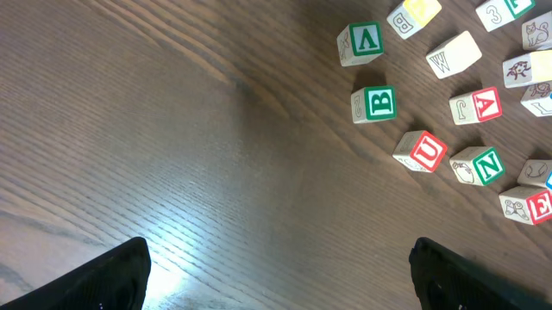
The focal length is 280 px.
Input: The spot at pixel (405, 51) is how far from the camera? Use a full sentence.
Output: The range from the camera to the spot at pixel (405, 51) is 11.4 inches.
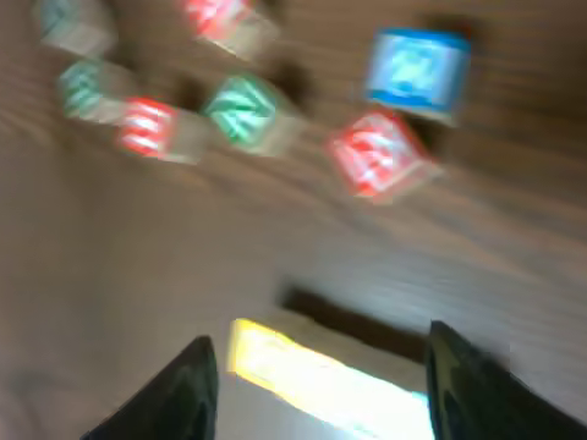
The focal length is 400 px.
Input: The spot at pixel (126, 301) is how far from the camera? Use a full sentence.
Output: The range from the camera to the spot at pixel (126, 301) is 11.4 inches.
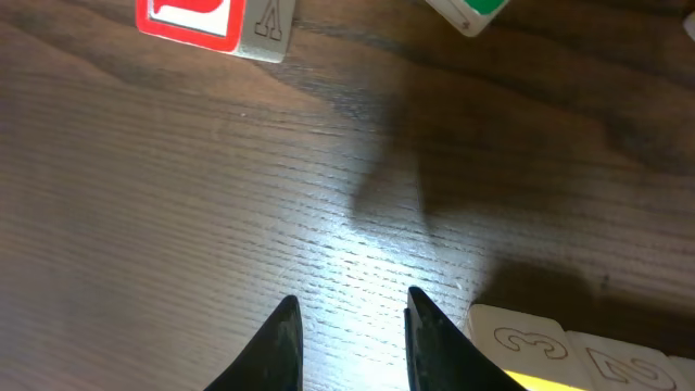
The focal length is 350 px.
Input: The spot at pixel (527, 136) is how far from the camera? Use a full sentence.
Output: The range from the camera to the spot at pixel (527, 136) is 4.1 inches.
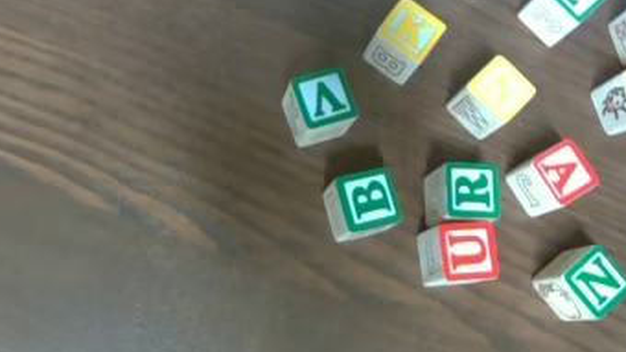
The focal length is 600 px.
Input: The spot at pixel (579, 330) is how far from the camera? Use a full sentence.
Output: The range from the camera to the spot at pixel (579, 330) is 13.9 inches.
